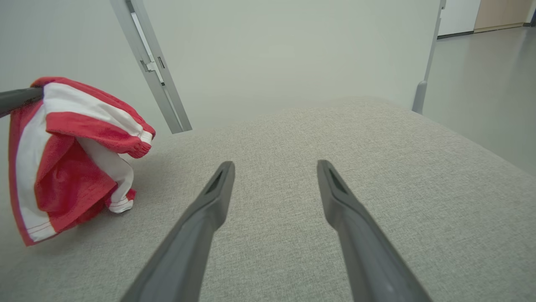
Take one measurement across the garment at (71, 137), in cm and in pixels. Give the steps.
True size ≈ 16.5 cm
Edges: (49, 76), (98, 212)
Size in the image = √((98 − 49)² + (212 − 76)²) = 145 px
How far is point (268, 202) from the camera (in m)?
0.242
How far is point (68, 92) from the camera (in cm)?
20.1
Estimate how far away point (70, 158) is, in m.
0.212
